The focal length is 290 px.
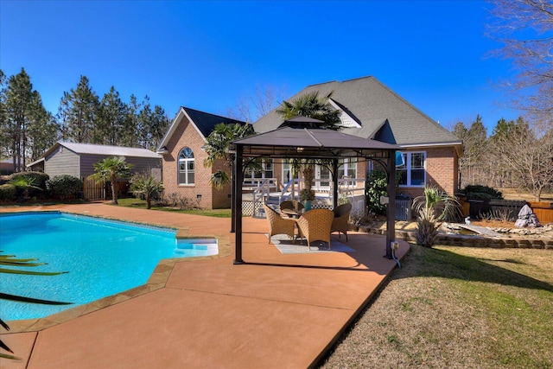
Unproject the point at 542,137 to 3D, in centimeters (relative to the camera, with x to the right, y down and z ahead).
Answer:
(1635, -287, 1773)

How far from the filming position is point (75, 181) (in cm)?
2309

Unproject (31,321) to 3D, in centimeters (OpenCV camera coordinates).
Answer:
(-340, 191, 400)

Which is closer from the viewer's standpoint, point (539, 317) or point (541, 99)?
point (539, 317)

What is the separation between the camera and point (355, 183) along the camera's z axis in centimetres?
1612

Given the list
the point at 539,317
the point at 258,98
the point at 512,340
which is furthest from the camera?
the point at 258,98

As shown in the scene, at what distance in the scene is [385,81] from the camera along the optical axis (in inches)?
797

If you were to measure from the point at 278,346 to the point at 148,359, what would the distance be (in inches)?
58.1

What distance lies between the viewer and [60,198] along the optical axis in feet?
74.9

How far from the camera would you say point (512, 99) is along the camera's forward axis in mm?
13180

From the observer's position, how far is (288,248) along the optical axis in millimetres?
7961

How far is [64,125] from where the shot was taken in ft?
143

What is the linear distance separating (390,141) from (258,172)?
27.9ft

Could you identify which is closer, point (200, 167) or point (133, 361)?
point (133, 361)

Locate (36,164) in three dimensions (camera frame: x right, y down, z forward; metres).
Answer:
(-25.86, -2.14, 31.08)

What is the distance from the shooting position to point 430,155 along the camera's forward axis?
15.1 metres

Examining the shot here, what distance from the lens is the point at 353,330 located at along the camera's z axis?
3934 millimetres

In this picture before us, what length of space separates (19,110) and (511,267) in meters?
44.0

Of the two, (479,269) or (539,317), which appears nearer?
(539,317)

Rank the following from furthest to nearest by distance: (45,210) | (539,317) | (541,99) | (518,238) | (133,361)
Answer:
(45,210) → (541,99) → (518,238) → (539,317) → (133,361)

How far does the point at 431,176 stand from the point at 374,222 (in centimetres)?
472

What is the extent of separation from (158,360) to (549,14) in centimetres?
1624

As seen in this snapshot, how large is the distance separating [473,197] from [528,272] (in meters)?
9.55
